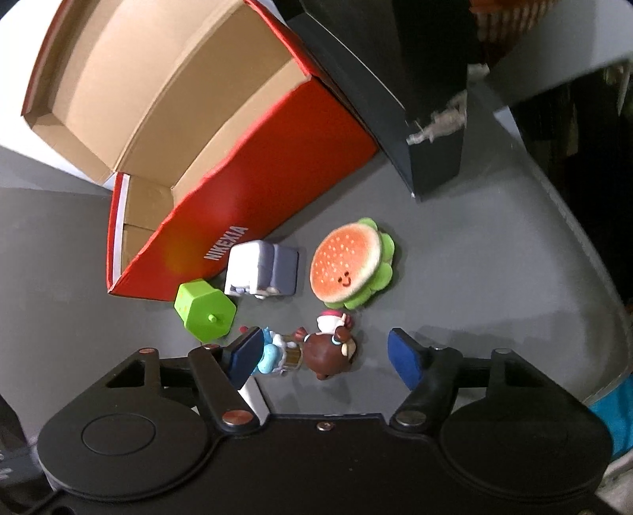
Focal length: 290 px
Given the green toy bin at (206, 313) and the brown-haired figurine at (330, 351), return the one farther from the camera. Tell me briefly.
The green toy bin sits farther back.
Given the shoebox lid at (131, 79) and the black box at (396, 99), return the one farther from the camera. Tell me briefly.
The shoebox lid sits farther back.
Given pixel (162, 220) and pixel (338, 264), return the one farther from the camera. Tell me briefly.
Pixel (162, 220) sits farther back.
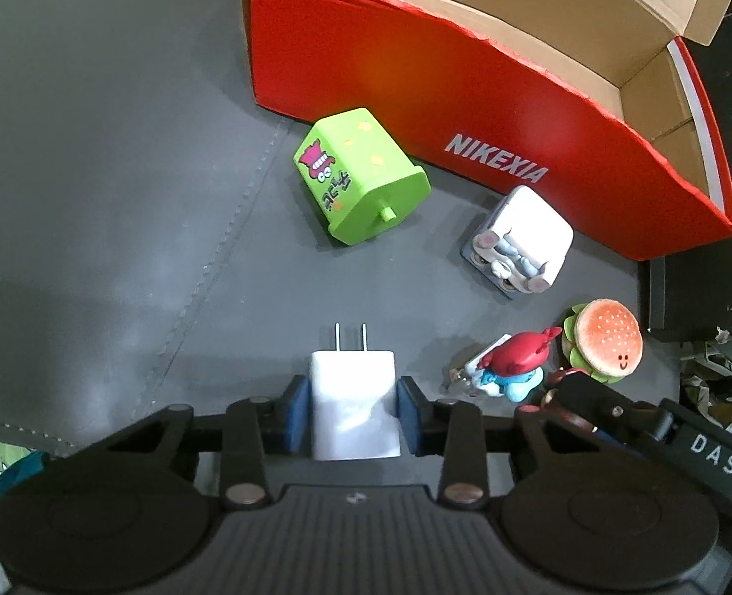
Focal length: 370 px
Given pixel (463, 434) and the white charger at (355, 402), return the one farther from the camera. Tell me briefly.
The white charger at (355, 402) sits farther back.
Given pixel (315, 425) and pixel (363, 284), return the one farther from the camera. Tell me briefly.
Pixel (363, 284) sits farther back.
